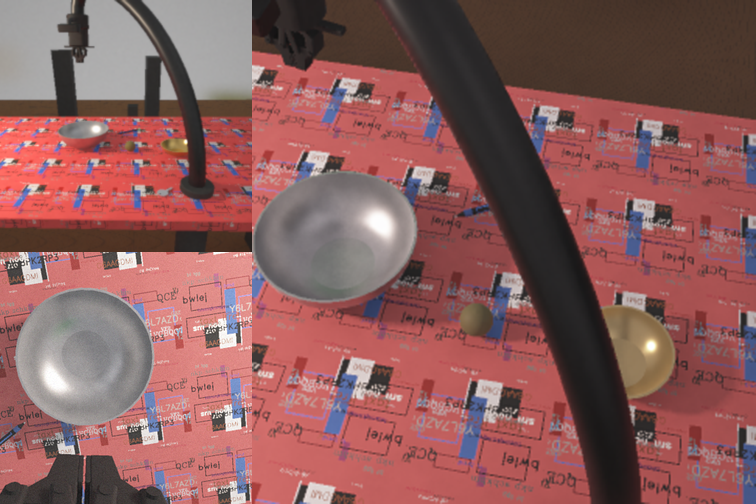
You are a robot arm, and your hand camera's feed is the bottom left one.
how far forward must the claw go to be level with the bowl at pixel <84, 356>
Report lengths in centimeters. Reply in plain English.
To be level with the bowl at pixel <84, 356>, the gripper must still advance 31.2 cm.
